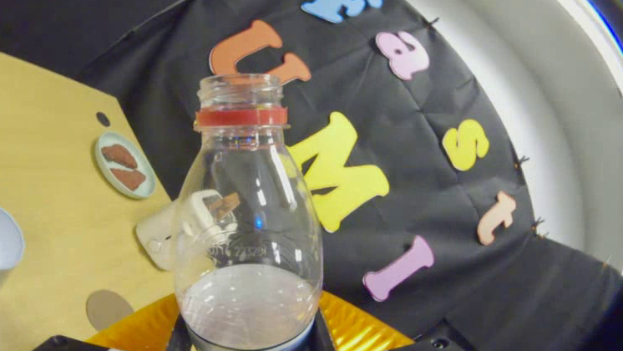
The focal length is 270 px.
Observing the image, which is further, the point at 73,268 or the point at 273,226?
the point at 73,268

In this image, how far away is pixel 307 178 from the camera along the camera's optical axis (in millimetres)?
890

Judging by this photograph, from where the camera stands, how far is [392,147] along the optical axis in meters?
0.958

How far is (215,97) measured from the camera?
88mm

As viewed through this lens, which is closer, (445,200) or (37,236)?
(37,236)

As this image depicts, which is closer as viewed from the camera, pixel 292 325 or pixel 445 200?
pixel 292 325

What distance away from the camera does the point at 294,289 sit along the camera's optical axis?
0.093m

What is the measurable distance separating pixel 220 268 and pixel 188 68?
0.994 meters

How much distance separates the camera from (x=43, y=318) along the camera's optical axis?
0.172 metres

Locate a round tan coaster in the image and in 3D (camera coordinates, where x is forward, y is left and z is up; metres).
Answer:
[108, 308], at (0.296, 0.308, -0.248)

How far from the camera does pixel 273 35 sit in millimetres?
927

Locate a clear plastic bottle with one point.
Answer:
(247,242)

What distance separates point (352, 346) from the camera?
87 millimetres

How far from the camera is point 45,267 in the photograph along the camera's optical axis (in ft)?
0.765

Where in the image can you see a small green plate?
(124, 164)

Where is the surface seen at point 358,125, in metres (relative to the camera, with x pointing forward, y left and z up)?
(0.945, -0.171, 0.198)

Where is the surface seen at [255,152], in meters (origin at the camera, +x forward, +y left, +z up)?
(0.092, 0.019, 0.009)

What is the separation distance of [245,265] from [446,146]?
109.7 cm

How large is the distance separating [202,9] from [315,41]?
49.3cm

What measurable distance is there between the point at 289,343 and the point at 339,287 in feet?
2.867
